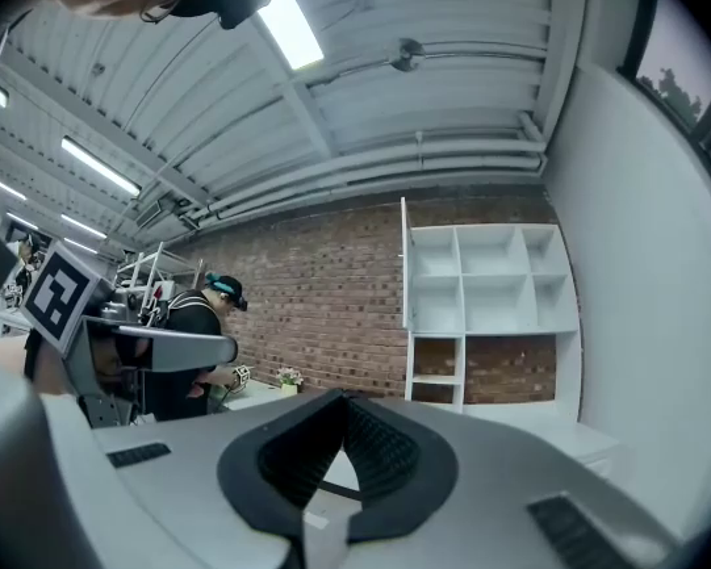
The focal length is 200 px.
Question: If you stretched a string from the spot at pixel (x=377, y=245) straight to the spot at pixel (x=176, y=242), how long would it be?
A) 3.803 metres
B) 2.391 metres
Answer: A)

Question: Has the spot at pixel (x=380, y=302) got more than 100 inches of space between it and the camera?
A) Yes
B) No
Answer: B)

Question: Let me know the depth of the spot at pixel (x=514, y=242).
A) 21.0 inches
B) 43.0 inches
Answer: B)

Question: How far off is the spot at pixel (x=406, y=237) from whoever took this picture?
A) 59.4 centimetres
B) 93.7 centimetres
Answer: B)

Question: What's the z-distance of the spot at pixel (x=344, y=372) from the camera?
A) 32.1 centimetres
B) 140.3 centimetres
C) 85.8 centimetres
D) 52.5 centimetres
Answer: B)

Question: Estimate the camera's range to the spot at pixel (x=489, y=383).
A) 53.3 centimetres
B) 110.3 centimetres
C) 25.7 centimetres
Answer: B)

